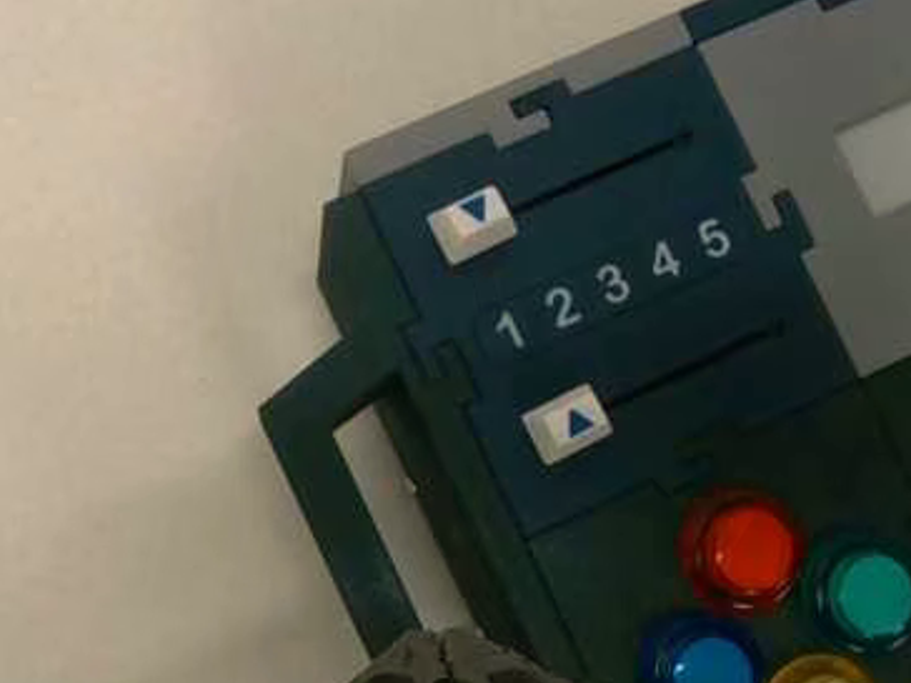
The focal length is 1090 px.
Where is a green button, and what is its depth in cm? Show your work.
Pixel: (869, 591)
Endpoints: (870, 551), (870, 646)
Span in the image = 646 - 551 = 95 px
Real span ≈ 2.4 cm
Depth = focal length × real span / span in the image = 1090 × 2.4 / 95 = 27.5 cm
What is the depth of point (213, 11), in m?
0.367
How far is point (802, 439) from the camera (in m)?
0.281
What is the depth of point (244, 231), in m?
0.362
